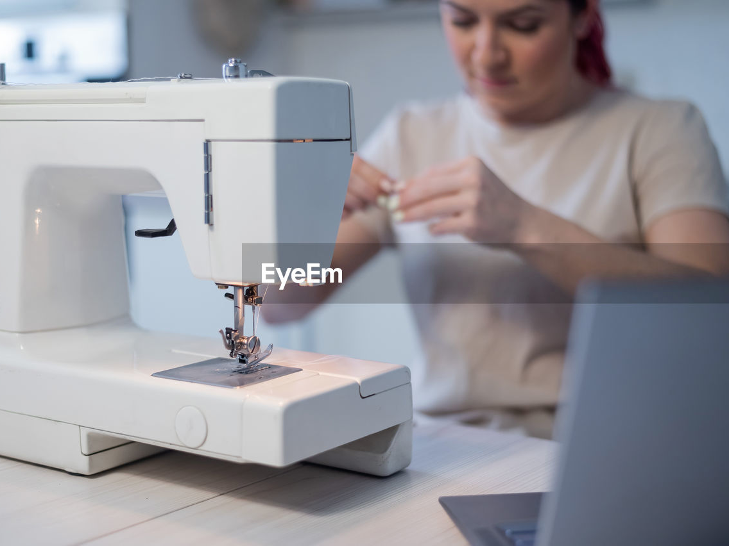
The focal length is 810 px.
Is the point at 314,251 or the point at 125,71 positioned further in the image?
the point at 125,71

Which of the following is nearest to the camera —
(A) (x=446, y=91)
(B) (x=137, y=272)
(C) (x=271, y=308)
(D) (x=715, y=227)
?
(D) (x=715, y=227)

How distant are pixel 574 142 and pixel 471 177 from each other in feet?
1.37

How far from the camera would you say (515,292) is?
4.71ft

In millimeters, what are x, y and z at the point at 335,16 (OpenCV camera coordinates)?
(-104, -933, 2943)

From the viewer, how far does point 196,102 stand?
73 cm

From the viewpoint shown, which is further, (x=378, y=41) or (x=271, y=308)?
(x=378, y=41)

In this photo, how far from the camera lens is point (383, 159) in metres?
1.63

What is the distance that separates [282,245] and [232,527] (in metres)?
0.24

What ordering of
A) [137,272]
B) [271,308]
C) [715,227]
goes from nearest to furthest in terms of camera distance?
[715,227] < [271,308] < [137,272]

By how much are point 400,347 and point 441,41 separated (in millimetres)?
1060

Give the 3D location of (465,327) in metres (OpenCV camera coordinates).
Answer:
(0.18, 0.10, 1.45)

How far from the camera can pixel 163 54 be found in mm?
2528

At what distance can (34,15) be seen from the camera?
2421 millimetres

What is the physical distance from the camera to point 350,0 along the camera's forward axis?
2850 millimetres

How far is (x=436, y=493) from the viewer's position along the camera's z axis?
2.46 feet

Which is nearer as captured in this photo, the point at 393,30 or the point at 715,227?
the point at 715,227

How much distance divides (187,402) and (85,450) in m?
0.13

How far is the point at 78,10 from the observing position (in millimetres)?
2397

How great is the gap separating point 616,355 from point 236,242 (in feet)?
1.30

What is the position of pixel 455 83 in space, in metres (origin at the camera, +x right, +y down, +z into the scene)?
(0.31, -0.65, 2.79)

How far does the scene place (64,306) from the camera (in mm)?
885

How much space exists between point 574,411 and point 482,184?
0.74 meters
